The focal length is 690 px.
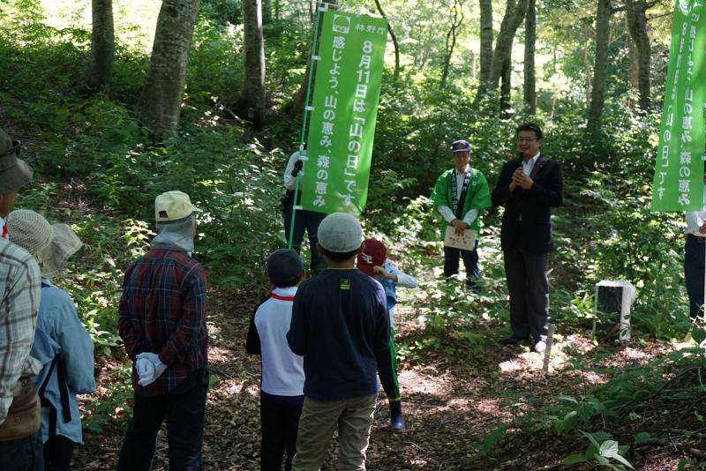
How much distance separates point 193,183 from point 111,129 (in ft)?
7.94

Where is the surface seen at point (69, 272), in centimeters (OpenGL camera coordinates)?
(-284, -38, -691)

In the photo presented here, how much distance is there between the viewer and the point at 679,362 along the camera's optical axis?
4.61m

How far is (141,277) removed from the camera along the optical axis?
140 inches

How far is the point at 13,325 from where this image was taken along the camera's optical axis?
2.16m

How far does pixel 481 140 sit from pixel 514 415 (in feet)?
31.0

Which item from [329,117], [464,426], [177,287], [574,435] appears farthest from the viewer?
[329,117]

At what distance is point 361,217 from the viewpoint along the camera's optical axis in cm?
1160

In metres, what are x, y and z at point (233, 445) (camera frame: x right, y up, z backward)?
(-0.88, -1.55, -5.09)

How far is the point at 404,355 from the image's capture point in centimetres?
699

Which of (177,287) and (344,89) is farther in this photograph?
(344,89)

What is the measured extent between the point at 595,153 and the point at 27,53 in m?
12.8

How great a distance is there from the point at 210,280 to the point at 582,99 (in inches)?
1514

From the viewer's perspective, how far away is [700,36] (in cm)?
670

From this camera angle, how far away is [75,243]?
3379mm

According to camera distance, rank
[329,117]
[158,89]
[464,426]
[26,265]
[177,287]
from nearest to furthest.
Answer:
[26,265]
[177,287]
[464,426]
[329,117]
[158,89]

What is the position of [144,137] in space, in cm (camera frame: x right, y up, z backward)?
(-339, 160, -1120)

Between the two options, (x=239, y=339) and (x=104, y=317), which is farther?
(x=239, y=339)

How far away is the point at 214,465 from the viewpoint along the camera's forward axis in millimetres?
4797

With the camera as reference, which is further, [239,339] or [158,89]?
[158,89]

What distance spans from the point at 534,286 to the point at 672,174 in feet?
5.82

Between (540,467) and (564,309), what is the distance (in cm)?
436

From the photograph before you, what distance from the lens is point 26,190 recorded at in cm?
908
